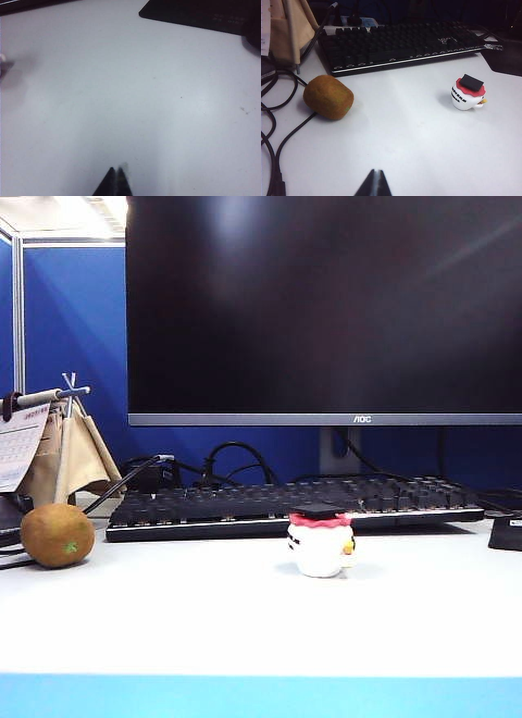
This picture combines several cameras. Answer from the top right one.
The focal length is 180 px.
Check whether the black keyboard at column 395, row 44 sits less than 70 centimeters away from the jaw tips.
yes
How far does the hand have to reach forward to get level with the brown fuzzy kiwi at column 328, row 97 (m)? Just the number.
0.155
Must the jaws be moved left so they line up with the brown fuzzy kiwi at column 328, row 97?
yes
